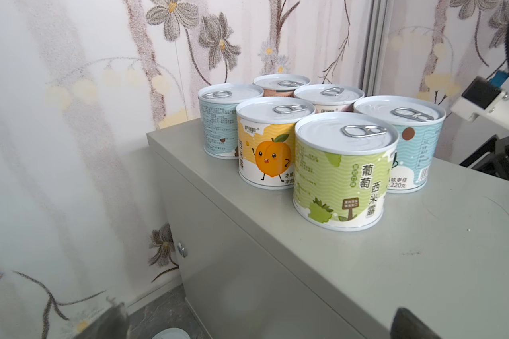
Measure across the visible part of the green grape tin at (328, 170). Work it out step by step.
Real size ≈ 6.5 cm
Endpoints: (295, 167), (389, 176)
Size in the image = √((389 - 295)² + (176 - 167)²) = 94 px
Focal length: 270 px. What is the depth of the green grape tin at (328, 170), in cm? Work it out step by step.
Distance = focal length · real size / size in the image = 270 · 6.5 / 94 = 18.7 cm
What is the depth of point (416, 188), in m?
0.24
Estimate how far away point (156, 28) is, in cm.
44.6
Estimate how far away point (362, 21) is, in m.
0.77
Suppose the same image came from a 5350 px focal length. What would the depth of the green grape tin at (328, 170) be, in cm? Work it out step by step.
Distance = focal length · real size / size in the image = 5350 · 6.5 / 94 = 369.9 cm
